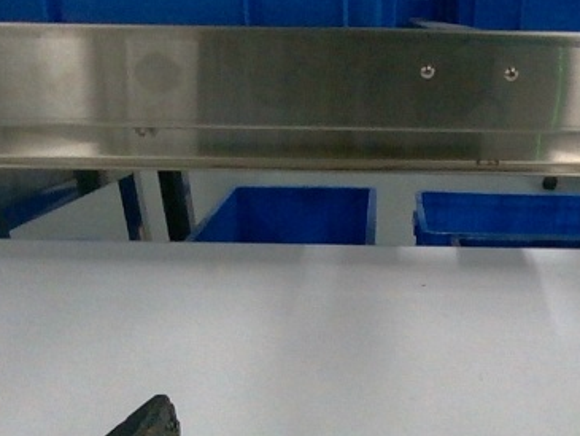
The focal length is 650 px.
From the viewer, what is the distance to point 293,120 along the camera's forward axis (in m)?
0.463

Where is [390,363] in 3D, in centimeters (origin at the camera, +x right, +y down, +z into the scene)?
(6.5, 9.5, 40.9)

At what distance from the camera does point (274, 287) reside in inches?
19.68

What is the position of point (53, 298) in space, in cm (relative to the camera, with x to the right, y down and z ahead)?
(-17.3, 6.1, 50.5)

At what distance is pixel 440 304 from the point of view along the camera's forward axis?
0.465 meters

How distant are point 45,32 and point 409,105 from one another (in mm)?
244

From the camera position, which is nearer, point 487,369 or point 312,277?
point 487,369

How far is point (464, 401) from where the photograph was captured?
1.215 feet

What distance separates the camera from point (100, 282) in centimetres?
52.3

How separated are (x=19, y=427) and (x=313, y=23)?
1.012 feet

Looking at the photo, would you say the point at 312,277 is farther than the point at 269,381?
Yes

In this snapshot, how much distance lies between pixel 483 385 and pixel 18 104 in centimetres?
37.1

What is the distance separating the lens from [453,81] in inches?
17.19

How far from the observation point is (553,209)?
4.810 feet

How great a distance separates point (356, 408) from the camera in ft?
1.227

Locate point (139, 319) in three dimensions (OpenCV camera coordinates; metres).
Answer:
(-0.105, 0.073, 0.473)

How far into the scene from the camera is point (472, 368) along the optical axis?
0.398 meters

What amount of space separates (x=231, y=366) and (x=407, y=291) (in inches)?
5.83

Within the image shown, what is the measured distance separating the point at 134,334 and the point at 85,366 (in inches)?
1.57

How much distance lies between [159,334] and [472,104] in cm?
26.8
